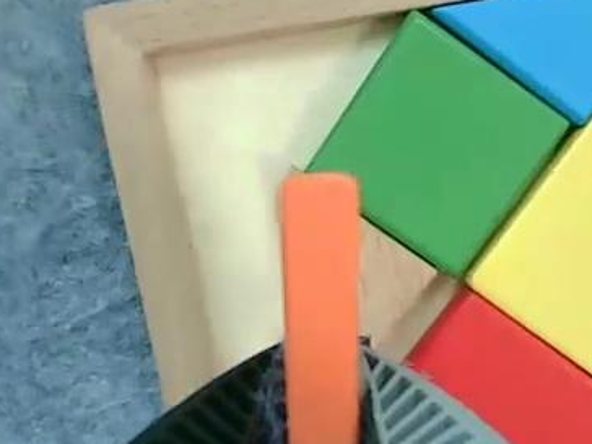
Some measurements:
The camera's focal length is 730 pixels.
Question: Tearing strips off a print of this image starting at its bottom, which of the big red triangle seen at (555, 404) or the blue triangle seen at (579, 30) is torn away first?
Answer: The big red triangle.

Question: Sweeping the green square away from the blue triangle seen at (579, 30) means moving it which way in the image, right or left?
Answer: Left.

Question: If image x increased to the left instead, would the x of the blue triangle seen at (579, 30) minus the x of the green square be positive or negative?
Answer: Negative.

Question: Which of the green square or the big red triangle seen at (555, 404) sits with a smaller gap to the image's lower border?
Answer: The big red triangle.

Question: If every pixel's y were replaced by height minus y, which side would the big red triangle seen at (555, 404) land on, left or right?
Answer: Right.

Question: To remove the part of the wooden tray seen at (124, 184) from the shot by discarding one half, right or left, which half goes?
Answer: Left.

